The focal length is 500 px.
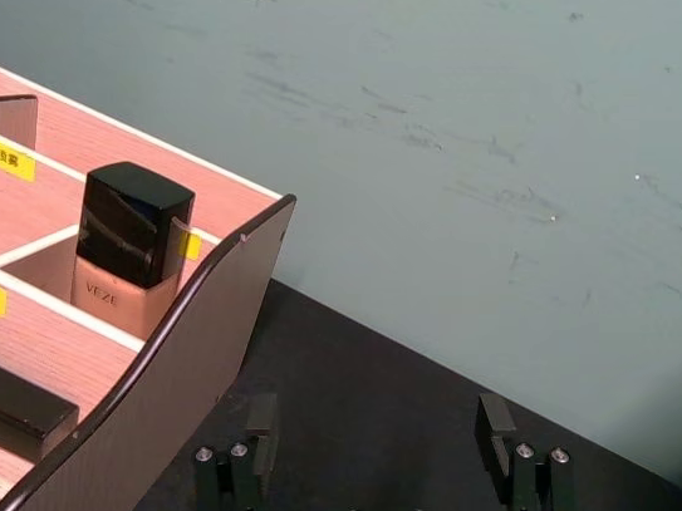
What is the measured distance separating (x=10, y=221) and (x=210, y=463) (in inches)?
7.84

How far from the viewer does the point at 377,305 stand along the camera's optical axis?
0.449 meters

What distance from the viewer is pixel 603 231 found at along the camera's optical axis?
14.41 inches

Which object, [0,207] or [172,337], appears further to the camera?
[0,207]

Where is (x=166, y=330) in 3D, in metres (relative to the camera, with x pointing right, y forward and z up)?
(-0.064, 0.182, -0.028)

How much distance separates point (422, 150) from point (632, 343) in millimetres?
228

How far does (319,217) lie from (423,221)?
93mm

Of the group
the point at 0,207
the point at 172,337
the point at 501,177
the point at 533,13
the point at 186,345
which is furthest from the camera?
the point at 501,177

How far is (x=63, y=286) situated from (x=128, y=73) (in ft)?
0.911

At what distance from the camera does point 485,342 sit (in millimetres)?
427

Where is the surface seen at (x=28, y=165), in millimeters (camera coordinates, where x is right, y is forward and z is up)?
(-152, 243, 44)

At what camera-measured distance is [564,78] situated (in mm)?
341

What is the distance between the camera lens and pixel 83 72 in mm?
468

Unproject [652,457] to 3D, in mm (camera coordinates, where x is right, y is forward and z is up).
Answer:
(267, 413, -174)

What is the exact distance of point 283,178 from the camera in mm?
438

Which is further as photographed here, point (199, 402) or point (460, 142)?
point (460, 142)

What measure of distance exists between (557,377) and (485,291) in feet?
0.320

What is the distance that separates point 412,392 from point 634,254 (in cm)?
19.8

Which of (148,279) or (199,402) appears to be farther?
(199,402)

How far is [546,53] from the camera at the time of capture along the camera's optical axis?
0.339 meters

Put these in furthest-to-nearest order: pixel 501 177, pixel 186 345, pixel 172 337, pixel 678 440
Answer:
pixel 678 440 > pixel 501 177 > pixel 186 345 > pixel 172 337

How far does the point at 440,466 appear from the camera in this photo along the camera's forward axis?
324 millimetres

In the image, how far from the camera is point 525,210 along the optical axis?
0.379 meters
